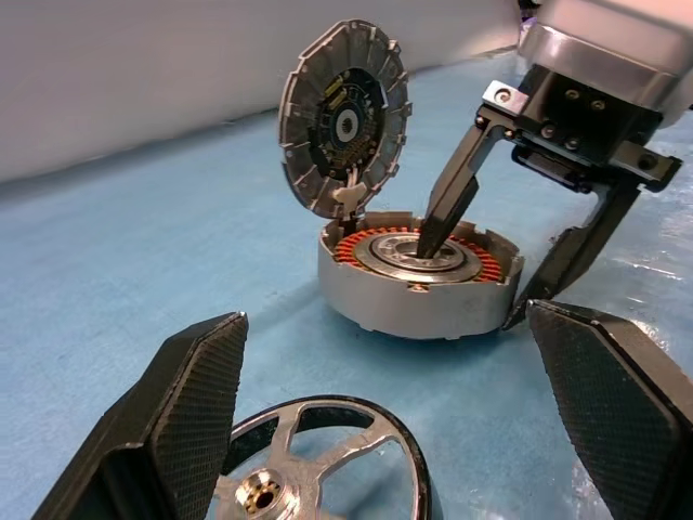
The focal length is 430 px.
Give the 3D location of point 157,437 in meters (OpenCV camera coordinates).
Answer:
(-0.028, 0.025, 0.062)

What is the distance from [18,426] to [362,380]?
0.14 metres

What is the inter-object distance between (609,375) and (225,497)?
107 millimetres

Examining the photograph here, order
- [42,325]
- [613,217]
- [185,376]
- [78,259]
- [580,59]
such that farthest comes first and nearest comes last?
[78,259] > [42,325] > [613,217] > [580,59] > [185,376]

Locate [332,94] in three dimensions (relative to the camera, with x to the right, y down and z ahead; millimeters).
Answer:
(-5, -68, 170)

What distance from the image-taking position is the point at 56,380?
187 mm

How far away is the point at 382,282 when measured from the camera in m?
0.18

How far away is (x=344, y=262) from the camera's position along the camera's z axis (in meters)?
0.19

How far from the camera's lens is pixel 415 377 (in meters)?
0.18

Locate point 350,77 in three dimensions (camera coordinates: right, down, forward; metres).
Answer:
(0.001, -0.076, 0.172)

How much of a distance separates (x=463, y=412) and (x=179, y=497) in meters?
0.12

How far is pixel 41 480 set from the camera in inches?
5.86

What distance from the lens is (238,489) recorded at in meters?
0.13

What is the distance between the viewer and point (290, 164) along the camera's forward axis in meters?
0.16

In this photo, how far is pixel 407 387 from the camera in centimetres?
17.7

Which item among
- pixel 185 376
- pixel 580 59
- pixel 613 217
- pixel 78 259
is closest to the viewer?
pixel 185 376

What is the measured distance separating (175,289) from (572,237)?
200 millimetres

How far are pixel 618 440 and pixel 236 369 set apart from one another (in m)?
0.07

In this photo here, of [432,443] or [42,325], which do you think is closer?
[432,443]

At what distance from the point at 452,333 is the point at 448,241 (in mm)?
56

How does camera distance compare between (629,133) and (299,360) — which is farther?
(299,360)

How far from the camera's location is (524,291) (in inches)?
7.62
